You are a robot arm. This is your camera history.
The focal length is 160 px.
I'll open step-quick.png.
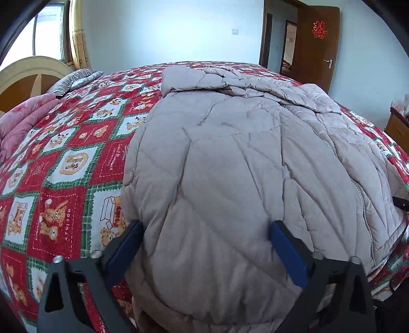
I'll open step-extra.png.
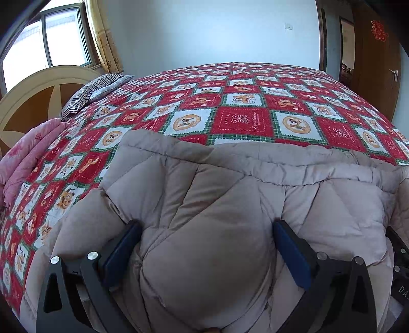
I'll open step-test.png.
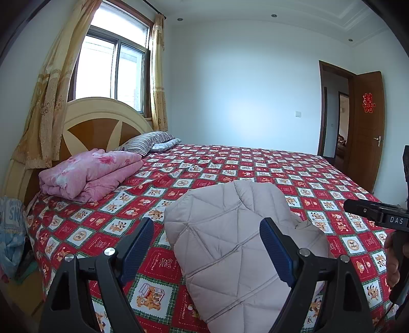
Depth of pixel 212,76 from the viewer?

The depth of pixel 212,76 is 82.6 inches.

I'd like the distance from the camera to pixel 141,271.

From the viewpoint of this photo, pixel 141,271 is 10.7 inches away.

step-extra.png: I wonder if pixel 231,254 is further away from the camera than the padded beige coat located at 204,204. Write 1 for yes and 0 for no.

0

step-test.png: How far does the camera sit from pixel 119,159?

The photo places pixel 119,159 at a depth of 28.6 inches.

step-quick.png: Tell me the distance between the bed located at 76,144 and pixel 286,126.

A string stretched from the bed located at 76,144 to pixel 286,126 would measure 12.8 inches.

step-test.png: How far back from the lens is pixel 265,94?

Along the camera's viewing axis, pixel 265,94 is 80.3 inches out.

